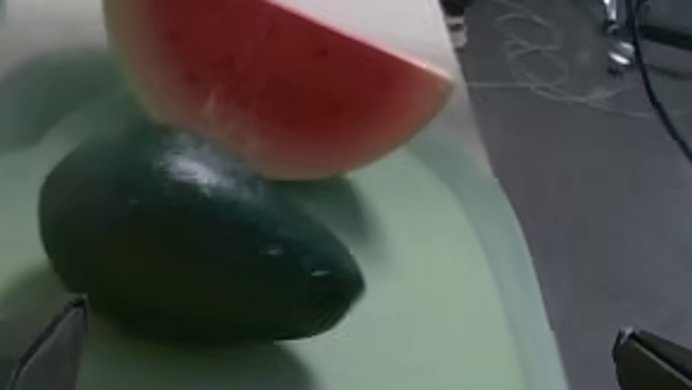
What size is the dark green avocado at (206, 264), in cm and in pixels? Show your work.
True size ≈ 8.1 cm
Endpoints: (68, 157), (299, 337)
Size in the image = √((299 − 68)² + (337 − 157)²) = 293 px
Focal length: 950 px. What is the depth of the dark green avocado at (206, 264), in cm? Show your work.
Depth = focal length × true size / size in the image = 950 × 8.1 / 293 = 26.3 cm
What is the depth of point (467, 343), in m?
0.319
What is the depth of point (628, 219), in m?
2.069
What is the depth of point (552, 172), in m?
2.159
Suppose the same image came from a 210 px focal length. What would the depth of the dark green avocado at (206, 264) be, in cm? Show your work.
Depth = focal length × true size / size in the image = 210 × 8.1 / 293 = 5.8 cm
